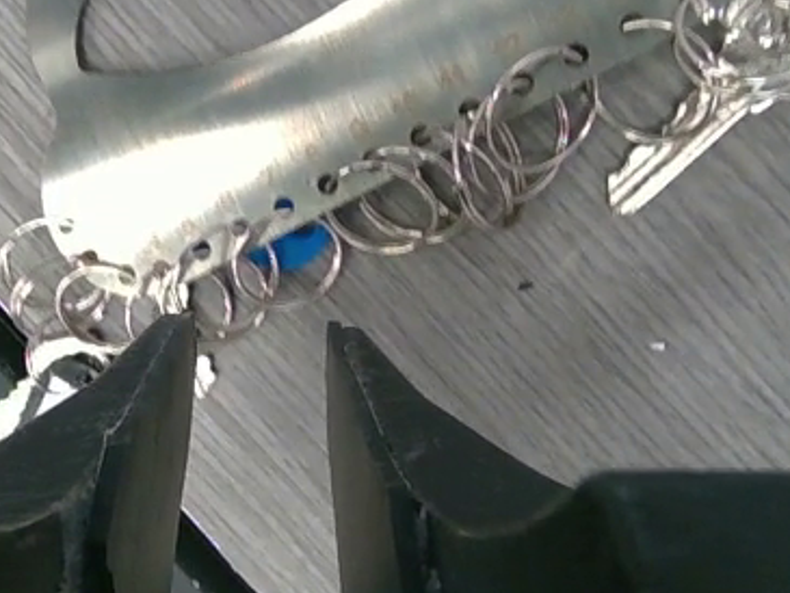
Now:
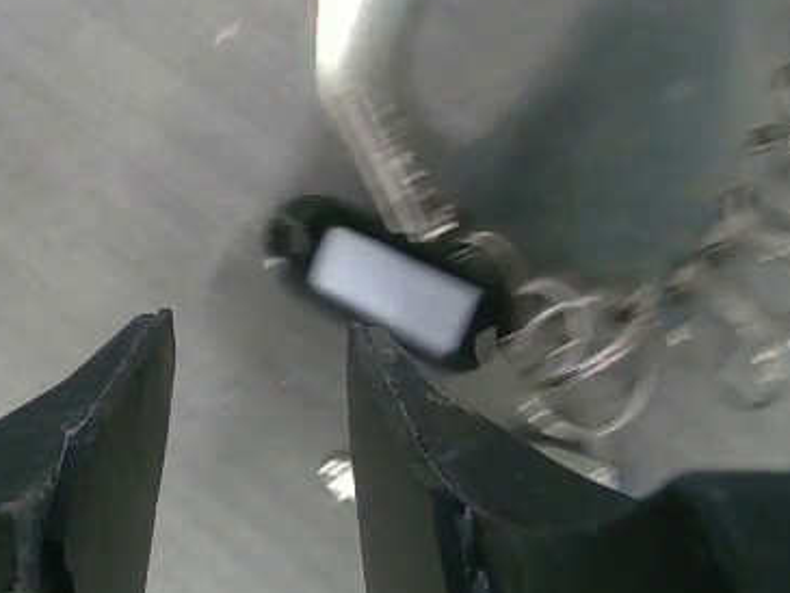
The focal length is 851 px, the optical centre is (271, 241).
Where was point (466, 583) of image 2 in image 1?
on the gripper
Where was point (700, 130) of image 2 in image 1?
out of view
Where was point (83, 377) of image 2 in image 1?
on the gripper
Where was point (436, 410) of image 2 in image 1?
on the gripper
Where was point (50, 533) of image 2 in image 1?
on the gripper
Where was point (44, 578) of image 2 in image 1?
on the gripper
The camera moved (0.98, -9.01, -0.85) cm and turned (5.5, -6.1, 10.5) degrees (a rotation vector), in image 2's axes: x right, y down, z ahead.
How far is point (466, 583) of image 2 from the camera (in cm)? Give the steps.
Same point in image 1: it moves with the camera, so can't triangulate
Estimated depth ≈ 6.1 cm
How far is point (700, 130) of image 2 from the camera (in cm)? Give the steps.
Same point in image 1: out of view, so can't triangulate
Estimated depth ≈ 13.8 cm
